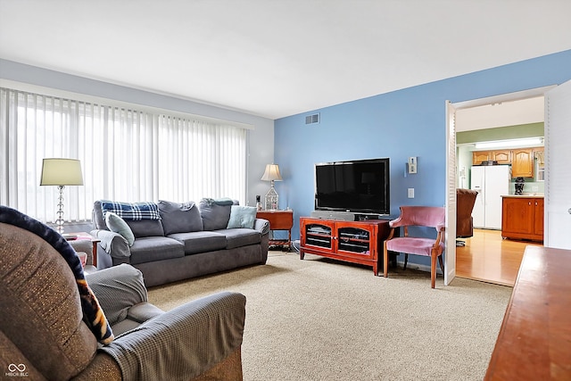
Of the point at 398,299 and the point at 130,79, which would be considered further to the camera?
the point at 130,79

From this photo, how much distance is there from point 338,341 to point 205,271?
2.08m

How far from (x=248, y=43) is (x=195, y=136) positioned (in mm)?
2370

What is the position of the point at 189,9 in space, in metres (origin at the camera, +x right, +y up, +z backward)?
(-0.72, 1.37, -2.37)

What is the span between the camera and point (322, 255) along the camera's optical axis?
4.48 metres

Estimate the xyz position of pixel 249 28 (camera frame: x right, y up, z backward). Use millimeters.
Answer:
(-306, 1369, -2654)

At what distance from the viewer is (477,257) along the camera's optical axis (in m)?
4.85

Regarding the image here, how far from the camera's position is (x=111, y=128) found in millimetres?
4090

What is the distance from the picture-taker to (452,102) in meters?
3.79

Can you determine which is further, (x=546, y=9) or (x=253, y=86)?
(x=253, y=86)

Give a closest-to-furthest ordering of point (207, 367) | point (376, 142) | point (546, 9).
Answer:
point (207, 367) → point (546, 9) → point (376, 142)

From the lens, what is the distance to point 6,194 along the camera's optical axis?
3.34 meters

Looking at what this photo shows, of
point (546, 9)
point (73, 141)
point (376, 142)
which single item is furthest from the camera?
point (376, 142)

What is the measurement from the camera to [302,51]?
3084 millimetres

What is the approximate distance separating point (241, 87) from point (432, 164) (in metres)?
2.70

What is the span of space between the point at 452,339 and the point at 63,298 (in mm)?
2335

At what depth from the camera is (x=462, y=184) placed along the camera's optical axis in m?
8.45

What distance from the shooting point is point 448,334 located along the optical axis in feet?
7.38

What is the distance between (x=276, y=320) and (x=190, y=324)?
4.79 ft

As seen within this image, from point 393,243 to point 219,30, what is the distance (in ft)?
9.53

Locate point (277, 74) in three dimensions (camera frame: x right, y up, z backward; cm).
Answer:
(-9, 138, -373)

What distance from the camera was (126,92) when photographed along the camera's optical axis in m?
4.16
